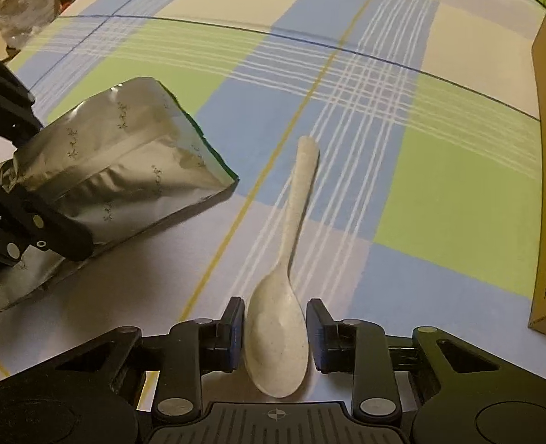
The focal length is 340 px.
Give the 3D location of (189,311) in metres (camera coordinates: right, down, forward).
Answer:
(-0.044, 0.047, 0.176)

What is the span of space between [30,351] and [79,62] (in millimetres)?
288

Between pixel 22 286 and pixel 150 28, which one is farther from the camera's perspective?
pixel 150 28

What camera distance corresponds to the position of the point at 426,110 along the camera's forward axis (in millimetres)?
237

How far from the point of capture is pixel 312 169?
0.211m

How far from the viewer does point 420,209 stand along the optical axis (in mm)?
198

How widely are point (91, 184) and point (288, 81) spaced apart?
0.557 feet

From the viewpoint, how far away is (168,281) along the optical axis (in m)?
0.184

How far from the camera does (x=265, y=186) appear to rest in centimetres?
21.0

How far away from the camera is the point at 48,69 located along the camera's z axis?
11.86 inches

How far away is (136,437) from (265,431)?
22 mm

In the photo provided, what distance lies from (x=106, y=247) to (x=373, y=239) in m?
0.155

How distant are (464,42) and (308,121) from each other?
21.4 cm

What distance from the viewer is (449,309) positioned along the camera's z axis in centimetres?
16.8

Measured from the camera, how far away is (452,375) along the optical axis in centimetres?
6.3

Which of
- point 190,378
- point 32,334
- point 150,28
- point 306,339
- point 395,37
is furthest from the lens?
point 150,28

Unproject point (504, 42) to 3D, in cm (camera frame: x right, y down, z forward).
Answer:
(26.1, -20.3, 28.8)

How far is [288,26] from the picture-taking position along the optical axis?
0.296 m

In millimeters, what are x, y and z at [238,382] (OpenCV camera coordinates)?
(-15, 72, 143)

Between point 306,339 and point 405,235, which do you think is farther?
point 405,235

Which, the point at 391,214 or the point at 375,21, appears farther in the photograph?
the point at 375,21

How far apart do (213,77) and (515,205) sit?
0.249 m

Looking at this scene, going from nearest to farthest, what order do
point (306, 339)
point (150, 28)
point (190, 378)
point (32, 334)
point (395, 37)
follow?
point (190, 378), point (306, 339), point (32, 334), point (395, 37), point (150, 28)
